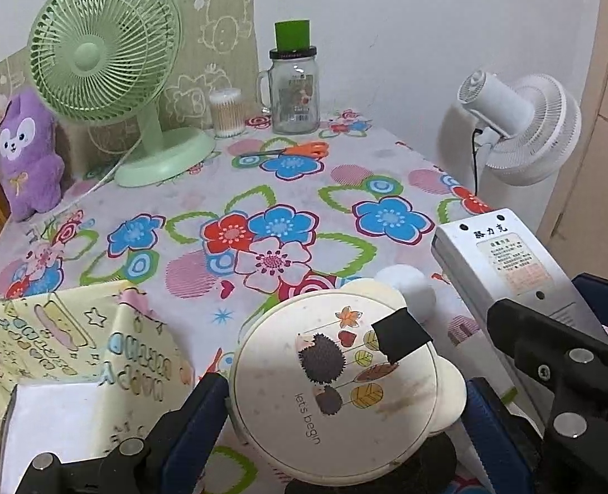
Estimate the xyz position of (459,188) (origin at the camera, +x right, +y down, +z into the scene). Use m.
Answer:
(0.187, -0.075, 0.386)

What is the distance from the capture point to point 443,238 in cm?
13.9

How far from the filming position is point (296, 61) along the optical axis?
1.512 ft

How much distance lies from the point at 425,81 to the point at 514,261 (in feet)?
2.348

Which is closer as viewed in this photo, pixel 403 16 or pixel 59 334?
pixel 59 334

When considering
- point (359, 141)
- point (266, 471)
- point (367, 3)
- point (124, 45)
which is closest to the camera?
point (266, 471)

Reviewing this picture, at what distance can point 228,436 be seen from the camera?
18.9cm

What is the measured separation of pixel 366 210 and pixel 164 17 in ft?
1.071

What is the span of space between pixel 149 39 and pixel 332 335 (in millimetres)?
383

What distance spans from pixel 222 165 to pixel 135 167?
0.453ft

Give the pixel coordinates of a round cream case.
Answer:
(329, 386)

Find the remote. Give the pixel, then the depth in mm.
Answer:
(501, 260), 124 mm

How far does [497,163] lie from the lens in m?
0.658

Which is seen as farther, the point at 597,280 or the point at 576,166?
the point at 576,166

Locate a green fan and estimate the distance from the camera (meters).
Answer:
[105, 47], 0.292 meters

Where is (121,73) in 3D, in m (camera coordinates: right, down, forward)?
(-0.216, -0.206, 0.322)

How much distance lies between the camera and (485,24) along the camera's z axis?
0.619 meters

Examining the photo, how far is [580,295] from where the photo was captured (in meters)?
0.108

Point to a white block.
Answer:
(48,415)

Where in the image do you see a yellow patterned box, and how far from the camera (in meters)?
(60, 342), 0.185 meters

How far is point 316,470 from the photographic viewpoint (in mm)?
85

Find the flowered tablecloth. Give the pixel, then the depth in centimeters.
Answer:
(284, 208), 37.1 centimeters

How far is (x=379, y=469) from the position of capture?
0.084m
